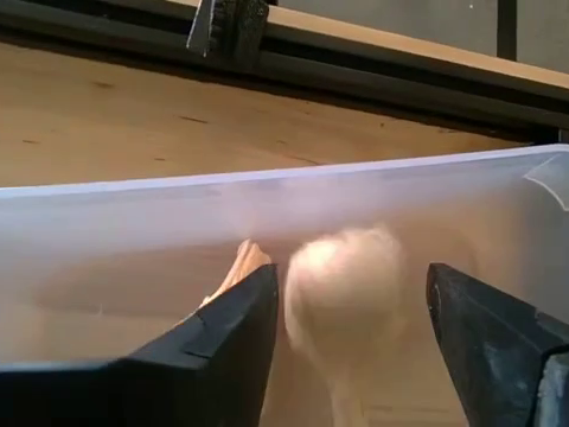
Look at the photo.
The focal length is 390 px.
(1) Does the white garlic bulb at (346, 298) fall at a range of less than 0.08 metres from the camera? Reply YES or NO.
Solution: NO
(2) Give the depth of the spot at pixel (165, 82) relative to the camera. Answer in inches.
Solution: The spot at pixel (165, 82) sits about 6.5 inches away.
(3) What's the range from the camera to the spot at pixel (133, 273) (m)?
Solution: The camera is 0.146 metres from the spot at pixel (133, 273).
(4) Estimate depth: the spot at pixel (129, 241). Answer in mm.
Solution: 148 millimetres from the camera.
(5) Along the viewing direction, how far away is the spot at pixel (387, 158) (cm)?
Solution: About 16.1 centimetres.
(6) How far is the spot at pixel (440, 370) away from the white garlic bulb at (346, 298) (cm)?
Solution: That's roughly 4.7 centimetres.
